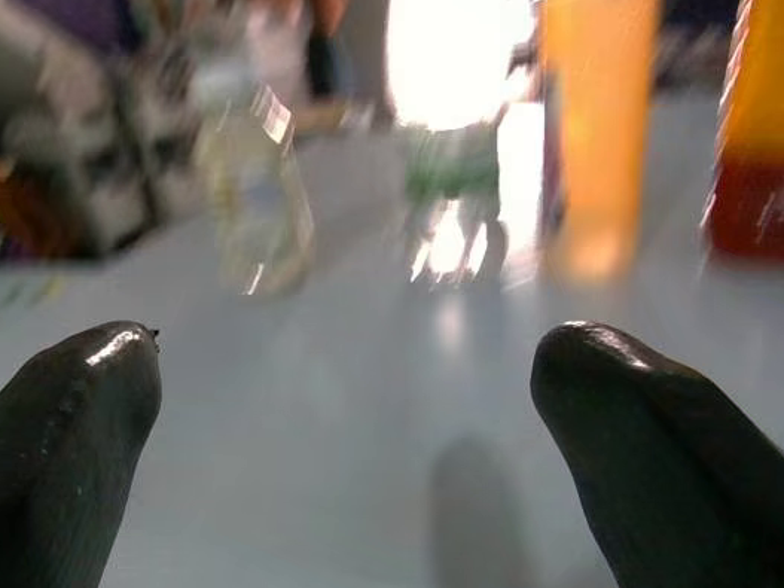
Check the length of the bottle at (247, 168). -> 11.9 centimetres.
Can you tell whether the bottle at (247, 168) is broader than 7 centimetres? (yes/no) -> No.
